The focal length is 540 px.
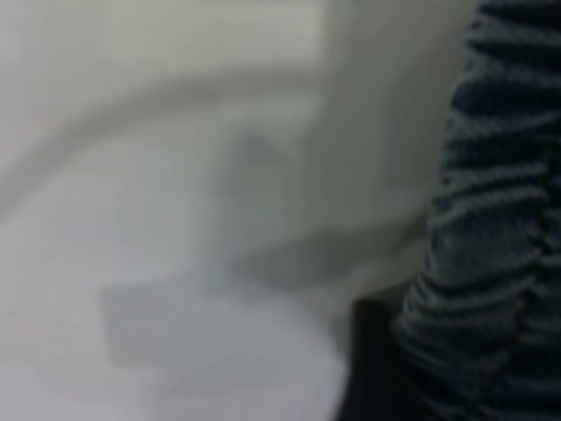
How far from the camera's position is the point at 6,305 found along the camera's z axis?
107mm

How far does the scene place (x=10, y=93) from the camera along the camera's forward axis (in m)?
0.094

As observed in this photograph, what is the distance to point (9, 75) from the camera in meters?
0.093

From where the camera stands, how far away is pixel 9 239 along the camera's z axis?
0.103m

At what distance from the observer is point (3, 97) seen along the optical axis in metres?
0.094

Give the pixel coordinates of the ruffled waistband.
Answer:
(499, 219)
